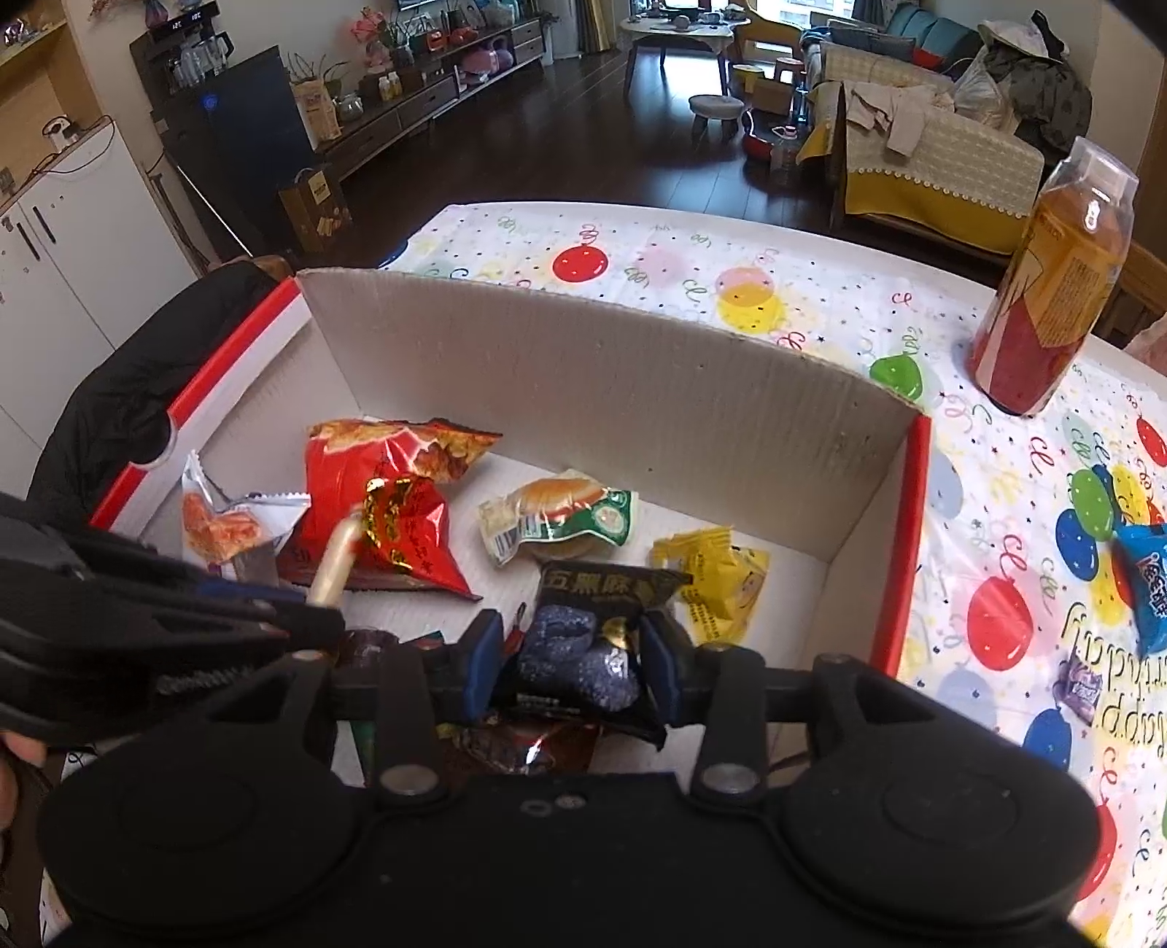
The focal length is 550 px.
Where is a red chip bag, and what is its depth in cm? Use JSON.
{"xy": [383, 469], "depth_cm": 21.5}
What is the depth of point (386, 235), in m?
1.84
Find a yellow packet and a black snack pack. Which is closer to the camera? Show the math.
Yellow packet: at (719, 600), depth ≈ 19.6 cm
Black snack pack: at (569, 676), depth ≈ 12.7 cm
Comparison: 12.7 < 19.6
Closer: black snack pack
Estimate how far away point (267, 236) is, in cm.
170.3
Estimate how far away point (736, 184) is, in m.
1.86
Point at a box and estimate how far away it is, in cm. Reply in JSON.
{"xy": [313, 202], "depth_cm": 170.0}
